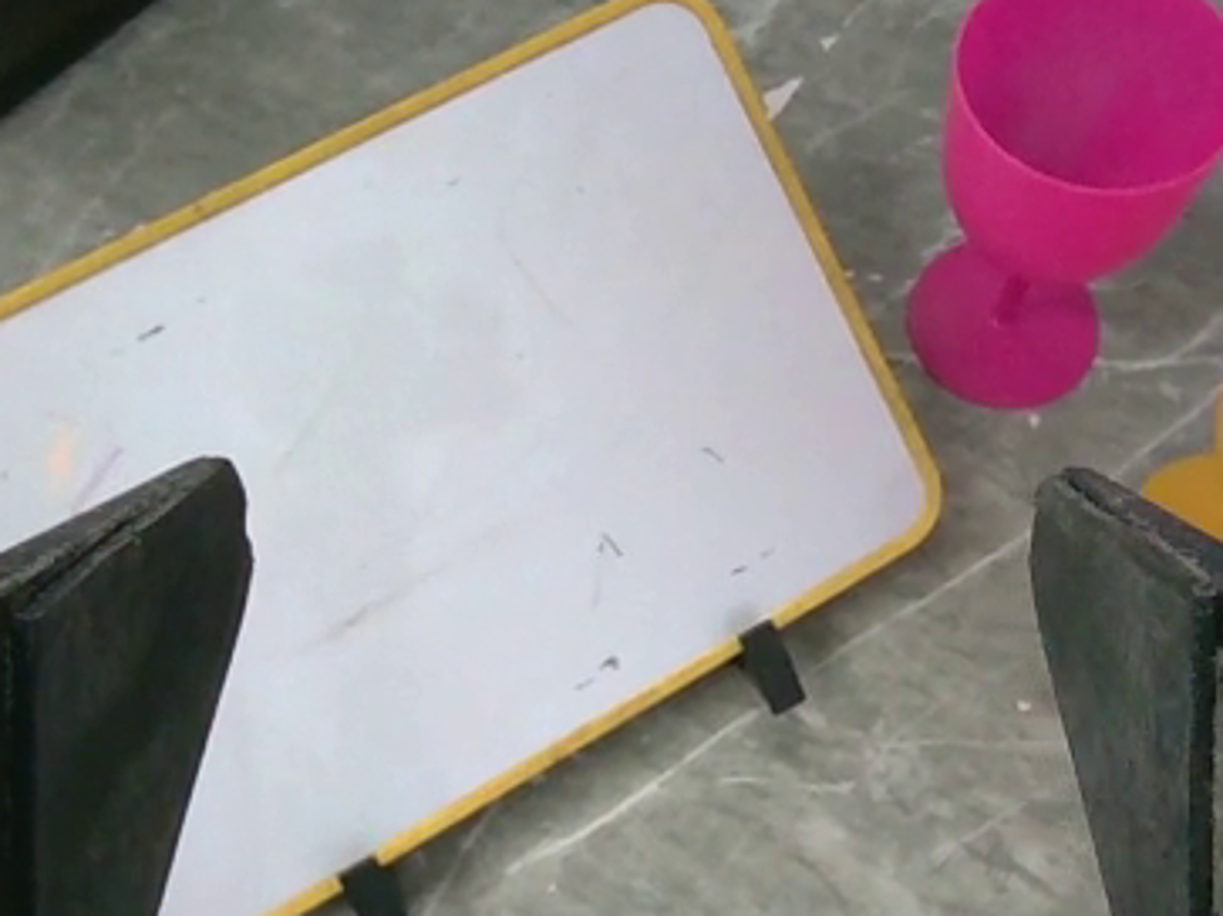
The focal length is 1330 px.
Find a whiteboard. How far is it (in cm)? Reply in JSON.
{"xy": [523, 355], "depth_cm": 42.6}
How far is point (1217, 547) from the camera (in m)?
0.118
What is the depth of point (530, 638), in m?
0.431
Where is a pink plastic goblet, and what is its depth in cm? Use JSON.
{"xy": [1103, 72], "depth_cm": 41.9}
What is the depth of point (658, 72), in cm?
43.1
